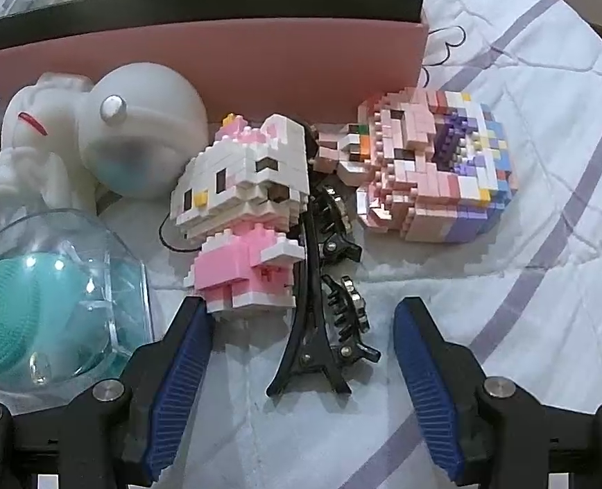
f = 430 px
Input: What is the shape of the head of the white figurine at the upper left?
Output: The head of the figurine is rounded, resembling a smooth ball.
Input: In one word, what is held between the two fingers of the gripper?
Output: Nothing
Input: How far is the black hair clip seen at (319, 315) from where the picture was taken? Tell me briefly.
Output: Looks like 4.4 in.
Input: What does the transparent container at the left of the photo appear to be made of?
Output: Clear plastic
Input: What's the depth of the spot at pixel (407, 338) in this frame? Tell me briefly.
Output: 4.1 in from the camera.
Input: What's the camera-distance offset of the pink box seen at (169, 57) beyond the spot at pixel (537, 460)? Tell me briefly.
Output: 2.6 in behind.
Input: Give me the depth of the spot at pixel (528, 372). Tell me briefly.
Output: 4.2 in or so.
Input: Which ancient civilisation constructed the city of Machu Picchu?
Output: Machu Picchu was constructed by the Inca civilisation.
